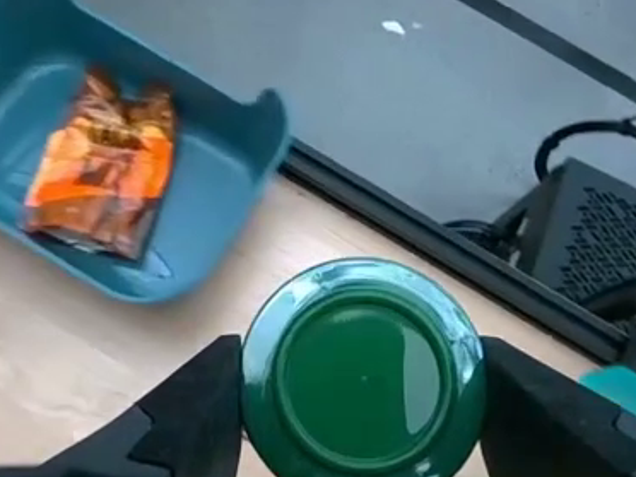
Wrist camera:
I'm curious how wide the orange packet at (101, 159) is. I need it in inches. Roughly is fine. 3 in
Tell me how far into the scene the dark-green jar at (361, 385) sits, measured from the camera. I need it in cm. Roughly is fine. 9 cm
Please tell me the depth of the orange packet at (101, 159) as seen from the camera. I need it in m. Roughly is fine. 0.34 m
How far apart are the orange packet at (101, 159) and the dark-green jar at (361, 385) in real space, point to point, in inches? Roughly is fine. 12 in
